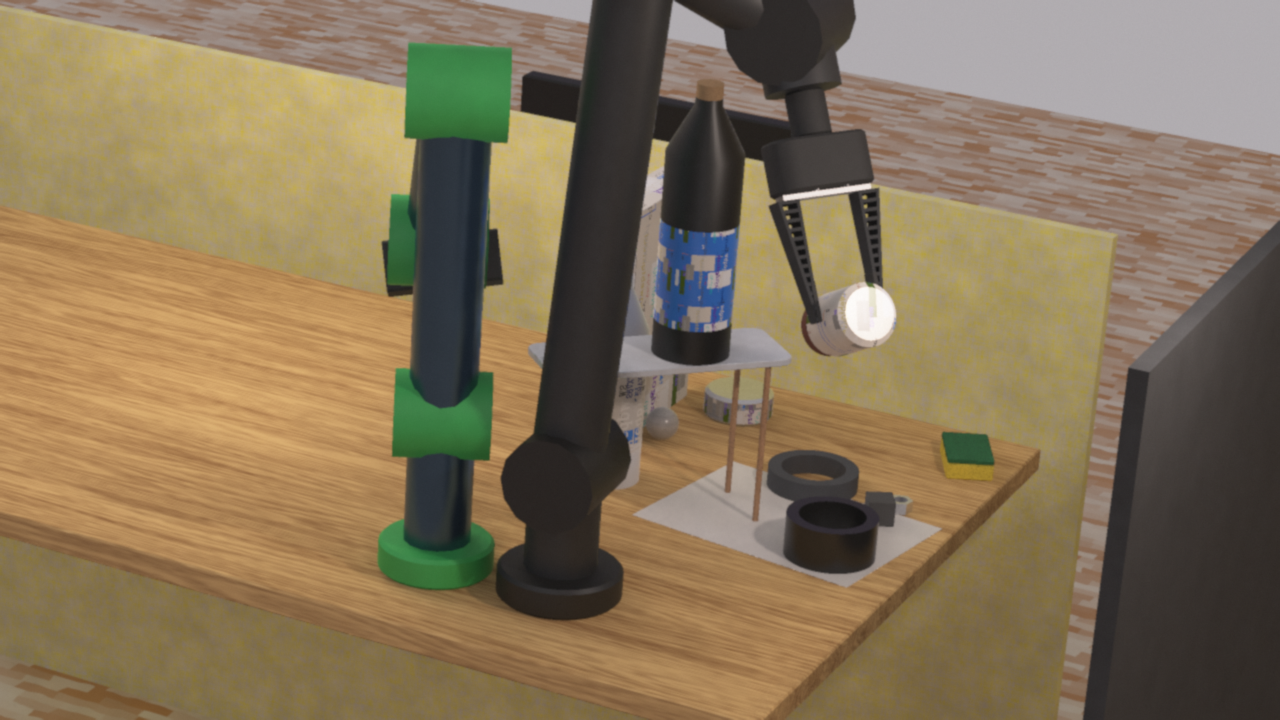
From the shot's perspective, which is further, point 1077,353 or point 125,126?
point 125,126

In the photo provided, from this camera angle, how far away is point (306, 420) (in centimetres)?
380.0

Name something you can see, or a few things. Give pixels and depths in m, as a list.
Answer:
- bottle [699,235]: 3.443 m

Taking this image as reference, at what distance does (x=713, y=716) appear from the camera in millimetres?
3162

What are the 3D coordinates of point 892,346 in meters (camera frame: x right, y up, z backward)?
(0.327, 0.017, -4.106)

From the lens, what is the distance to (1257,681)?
359.5cm

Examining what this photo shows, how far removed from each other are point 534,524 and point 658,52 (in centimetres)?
52.1

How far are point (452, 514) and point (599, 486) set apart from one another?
18.3 centimetres

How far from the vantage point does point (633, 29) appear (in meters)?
3.117

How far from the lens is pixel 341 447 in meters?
3.730

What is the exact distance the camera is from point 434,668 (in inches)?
180.58

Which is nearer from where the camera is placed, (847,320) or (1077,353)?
(847,320)

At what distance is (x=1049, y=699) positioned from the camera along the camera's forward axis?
4.159 meters

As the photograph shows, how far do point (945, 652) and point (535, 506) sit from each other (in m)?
1.065

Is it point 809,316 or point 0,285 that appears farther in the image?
point 0,285

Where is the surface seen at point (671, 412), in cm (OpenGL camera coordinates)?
(3.8, -6.3, -380.3)

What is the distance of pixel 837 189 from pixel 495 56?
36.6 centimetres

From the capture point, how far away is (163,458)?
12.024ft
